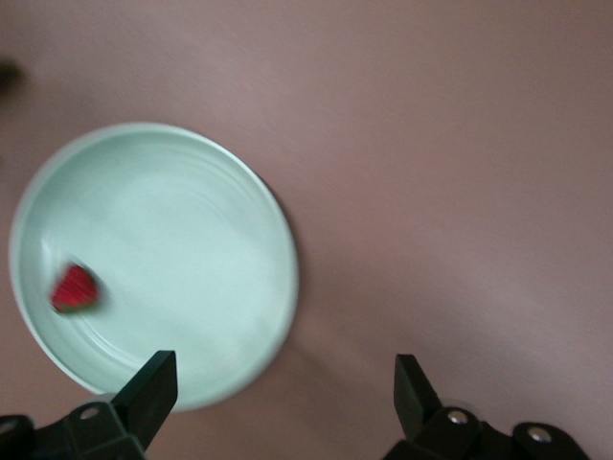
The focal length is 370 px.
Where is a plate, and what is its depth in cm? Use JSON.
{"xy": [192, 241], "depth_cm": 27.2}
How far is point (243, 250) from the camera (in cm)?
27.0
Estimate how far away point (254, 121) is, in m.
0.27
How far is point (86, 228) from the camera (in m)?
0.27
